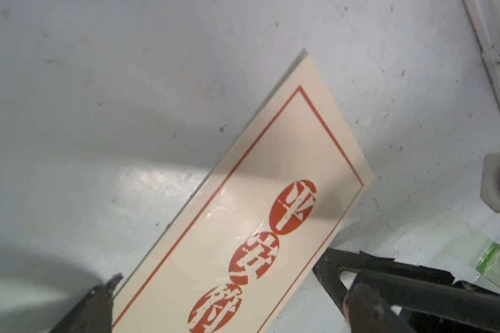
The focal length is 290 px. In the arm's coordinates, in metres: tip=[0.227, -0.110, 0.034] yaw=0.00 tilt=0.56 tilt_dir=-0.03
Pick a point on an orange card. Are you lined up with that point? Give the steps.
Orange card: at (202, 298)
Where the gripper would land: (190, 252)
Offset right in the image: about 0.005 m
Offset up in the image: about -0.029 m
Image right, in the arm's axes = (cos(yaw), sin(yaw)) = (cos(0.00), sin(0.00)) = (1.000, 0.000)
Image up, in the arm's axes = (-sin(yaw), cos(yaw)) = (0.000, 1.000)
Move = offset right * image right + offset up * image up = 0.005 * (1.000, 0.000) + (-0.029) * (0.000, 1.000) = (0.005, -0.029) m
Target = tip + move = (0.227, -0.110) + (0.005, -0.029) = (0.232, -0.139) m
Distance to move = sqrt(0.005^2 + (-0.029)^2) = 0.029 m
Lined up (within 0.02 m)? 0.029 >= 0.02, so no
